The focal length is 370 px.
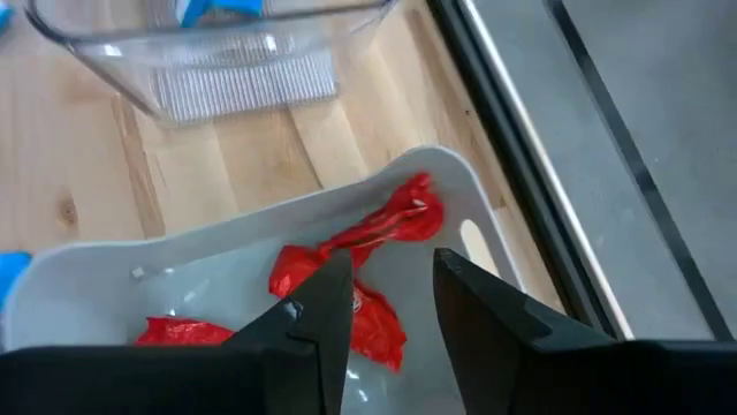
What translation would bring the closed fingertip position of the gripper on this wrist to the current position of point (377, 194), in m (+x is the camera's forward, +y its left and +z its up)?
(0.109, 0.004, 0.025)

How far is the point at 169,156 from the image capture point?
0.235 m

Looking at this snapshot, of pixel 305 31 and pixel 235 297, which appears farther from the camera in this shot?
pixel 235 297

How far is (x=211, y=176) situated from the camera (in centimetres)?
23.7

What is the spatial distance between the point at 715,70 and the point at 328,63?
6.096ft

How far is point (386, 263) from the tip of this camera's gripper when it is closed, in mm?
130

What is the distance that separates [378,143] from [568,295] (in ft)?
0.538

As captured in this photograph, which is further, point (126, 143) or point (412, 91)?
point (412, 91)

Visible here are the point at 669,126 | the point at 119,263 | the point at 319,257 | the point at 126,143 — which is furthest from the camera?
the point at 669,126

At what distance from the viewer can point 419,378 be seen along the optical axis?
0.223 m

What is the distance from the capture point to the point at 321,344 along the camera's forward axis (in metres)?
0.061

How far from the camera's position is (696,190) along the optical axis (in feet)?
4.166

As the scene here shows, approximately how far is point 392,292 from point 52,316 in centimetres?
16.5

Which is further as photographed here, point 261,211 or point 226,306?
point 226,306

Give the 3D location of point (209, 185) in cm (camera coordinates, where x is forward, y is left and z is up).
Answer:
(23.5, 9.9, 1.3)

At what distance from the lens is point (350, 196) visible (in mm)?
211

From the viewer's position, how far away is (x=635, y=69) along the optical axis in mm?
1374

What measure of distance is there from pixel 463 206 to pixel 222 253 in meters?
0.140

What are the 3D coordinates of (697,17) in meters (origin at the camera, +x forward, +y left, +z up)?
(1.509, -1.344, 0.761)

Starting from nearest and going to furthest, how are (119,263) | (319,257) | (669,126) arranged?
(119,263)
(319,257)
(669,126)

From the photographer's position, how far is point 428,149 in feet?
0.585

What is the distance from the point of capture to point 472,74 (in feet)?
0.913

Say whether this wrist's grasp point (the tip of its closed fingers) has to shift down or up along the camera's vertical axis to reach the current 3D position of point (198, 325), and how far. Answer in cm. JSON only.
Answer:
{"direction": "down", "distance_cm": 4.5}

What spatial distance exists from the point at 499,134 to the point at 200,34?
202 millimetres

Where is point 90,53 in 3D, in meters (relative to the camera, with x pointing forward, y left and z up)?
(0.142, 0.106, 0.058)

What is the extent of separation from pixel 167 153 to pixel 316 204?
108 millimetres

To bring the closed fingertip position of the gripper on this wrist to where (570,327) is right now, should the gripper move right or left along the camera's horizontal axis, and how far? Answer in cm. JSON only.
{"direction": "right", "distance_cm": 2.4}
